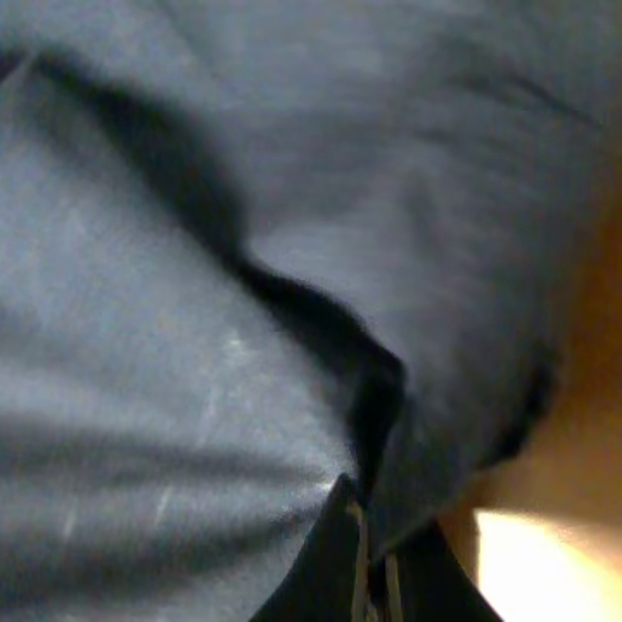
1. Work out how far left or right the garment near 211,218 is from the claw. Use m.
left by 0.034 m
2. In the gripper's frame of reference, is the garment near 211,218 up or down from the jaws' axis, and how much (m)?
up by 0.040 m
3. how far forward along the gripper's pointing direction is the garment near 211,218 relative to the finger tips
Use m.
around 0.041 m
